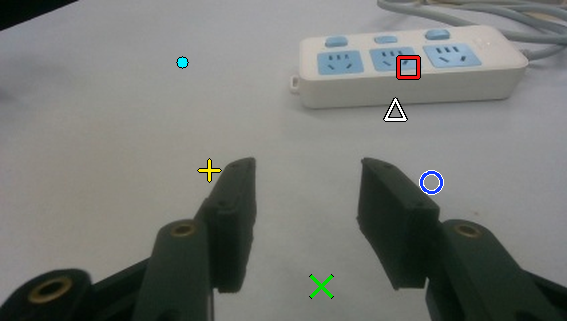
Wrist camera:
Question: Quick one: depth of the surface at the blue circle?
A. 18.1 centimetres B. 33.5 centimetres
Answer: A.

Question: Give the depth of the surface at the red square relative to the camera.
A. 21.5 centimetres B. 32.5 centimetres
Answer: A.

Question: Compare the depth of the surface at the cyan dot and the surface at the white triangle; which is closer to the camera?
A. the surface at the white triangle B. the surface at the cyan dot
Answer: A.

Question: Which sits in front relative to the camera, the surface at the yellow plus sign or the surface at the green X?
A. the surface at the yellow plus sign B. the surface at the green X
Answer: B.

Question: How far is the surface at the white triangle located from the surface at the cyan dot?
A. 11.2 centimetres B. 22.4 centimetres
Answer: B.

